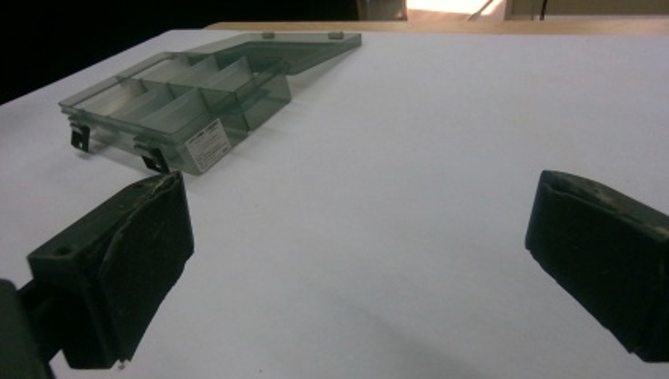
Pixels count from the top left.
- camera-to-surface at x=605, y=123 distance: 9 inches.
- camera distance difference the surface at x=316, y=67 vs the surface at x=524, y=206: 8 inches.
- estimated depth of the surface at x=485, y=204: 8 inches.
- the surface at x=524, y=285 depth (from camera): 6 inches.
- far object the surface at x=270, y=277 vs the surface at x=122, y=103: The surface at x=122, y=103.
